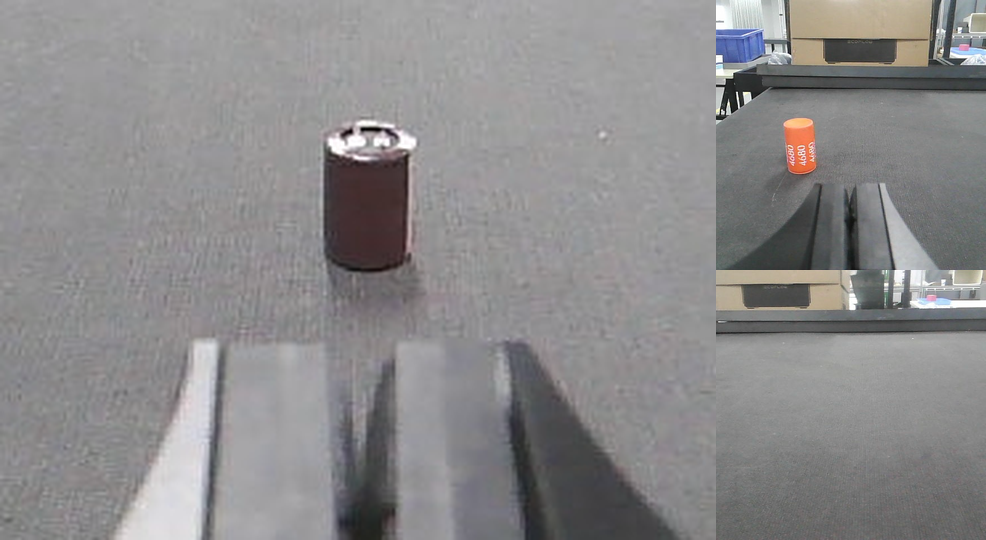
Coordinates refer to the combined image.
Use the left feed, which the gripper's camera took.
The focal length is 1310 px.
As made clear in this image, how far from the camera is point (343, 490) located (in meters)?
0.097

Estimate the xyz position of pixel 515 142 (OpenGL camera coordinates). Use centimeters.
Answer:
(6.4, 5.1, -52.6)

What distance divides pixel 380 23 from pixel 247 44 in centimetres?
7.0

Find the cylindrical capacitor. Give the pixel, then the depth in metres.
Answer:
[366,195], 0.428 metres

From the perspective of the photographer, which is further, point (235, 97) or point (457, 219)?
point (235, 97)

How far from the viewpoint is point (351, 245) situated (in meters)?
0.436

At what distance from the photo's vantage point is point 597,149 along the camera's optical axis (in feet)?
1.713

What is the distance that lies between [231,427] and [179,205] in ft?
1.226

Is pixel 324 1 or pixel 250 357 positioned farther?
pixel 324 1

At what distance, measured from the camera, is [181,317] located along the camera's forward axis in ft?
1.349

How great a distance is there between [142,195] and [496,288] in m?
0.136

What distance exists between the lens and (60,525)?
33.5 cm

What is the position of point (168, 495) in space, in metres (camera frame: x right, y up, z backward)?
(-0.014, -0.016, -0.098)

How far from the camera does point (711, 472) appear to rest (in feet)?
1.187

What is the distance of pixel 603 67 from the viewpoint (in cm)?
59.7

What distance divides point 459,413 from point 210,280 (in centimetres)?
33.1

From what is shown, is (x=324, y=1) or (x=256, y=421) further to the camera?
(x=324, y=1)

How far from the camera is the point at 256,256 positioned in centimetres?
44.4
